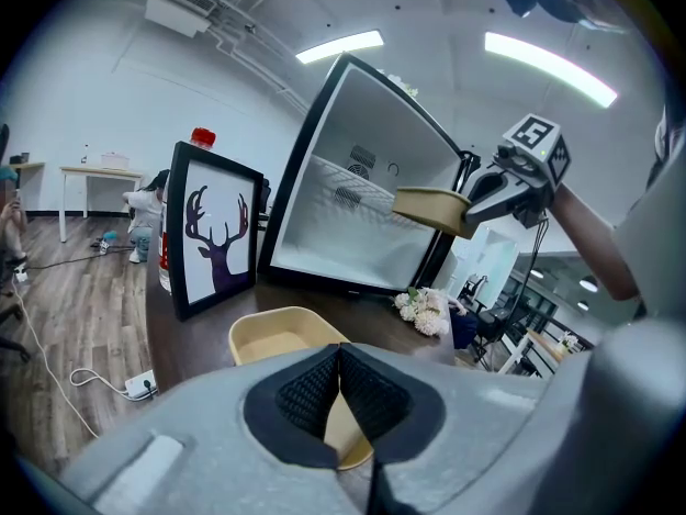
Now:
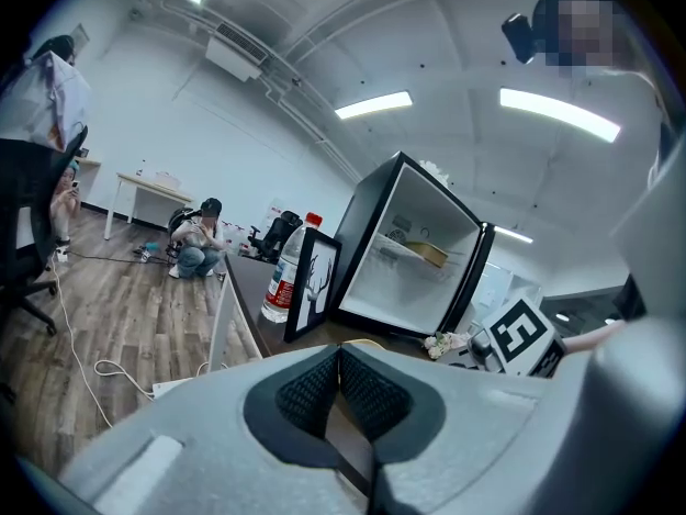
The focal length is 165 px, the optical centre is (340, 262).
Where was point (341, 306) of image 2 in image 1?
[275, 263]
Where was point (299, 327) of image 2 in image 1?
[201, 295]
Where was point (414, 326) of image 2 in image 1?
[382, 282]
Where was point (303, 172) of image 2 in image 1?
[264, 126]
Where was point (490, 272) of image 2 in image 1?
hidden
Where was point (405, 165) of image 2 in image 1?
[351, 66]
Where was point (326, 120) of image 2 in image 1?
[287, 66]
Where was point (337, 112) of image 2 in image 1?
[299, 57]
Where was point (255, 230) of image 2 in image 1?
hidden
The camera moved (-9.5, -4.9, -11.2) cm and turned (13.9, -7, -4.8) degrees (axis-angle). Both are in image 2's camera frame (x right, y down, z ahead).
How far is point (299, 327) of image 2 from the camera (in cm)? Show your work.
Same point in image 1: (201, 295)
Lens distortion: too large to triangulate
Estimated depth: about 29.7 cm
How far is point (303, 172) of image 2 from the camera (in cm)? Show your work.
Same point in image 1: (264, 126)
Lens distortion: too large to triangulate
Estimated depth: about 319.3 cm
